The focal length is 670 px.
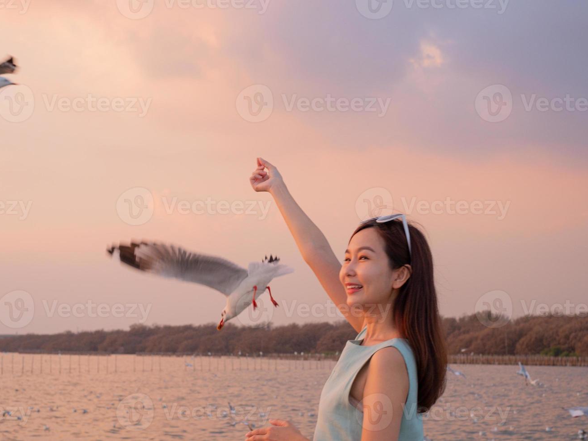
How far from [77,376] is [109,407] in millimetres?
35575

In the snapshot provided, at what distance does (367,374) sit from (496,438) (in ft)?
75.2

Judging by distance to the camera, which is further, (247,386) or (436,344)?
(247,386)

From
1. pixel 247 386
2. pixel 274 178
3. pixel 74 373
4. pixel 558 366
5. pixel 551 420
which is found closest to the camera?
pixel 274 178

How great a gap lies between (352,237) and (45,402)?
3842cm

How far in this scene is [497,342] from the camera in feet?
233

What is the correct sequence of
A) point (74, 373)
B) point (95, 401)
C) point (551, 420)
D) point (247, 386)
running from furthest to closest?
point (74, 373), point (247, 386), point (95, 401), point (551, 420)

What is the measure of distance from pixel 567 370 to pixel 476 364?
14.3 m

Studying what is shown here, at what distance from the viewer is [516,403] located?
33139mm

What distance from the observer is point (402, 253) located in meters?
1.70

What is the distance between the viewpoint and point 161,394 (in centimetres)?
4221

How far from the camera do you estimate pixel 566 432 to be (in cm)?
2373

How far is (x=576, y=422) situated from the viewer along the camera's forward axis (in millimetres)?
26248

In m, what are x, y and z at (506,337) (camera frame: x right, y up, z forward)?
(22.26, -12.24, 70.53)

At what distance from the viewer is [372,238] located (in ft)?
5.65

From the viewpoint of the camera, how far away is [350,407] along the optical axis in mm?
1578

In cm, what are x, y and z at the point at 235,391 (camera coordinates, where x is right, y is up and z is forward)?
(-375, -1105, 4330)

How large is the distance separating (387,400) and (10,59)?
4754 millimetres

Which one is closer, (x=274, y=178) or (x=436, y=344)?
(x=436, y=344)

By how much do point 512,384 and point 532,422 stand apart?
1854 centimetres

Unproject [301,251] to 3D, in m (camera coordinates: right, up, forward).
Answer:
(0.02, -0.10, 2.18)

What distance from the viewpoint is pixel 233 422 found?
2644 cm
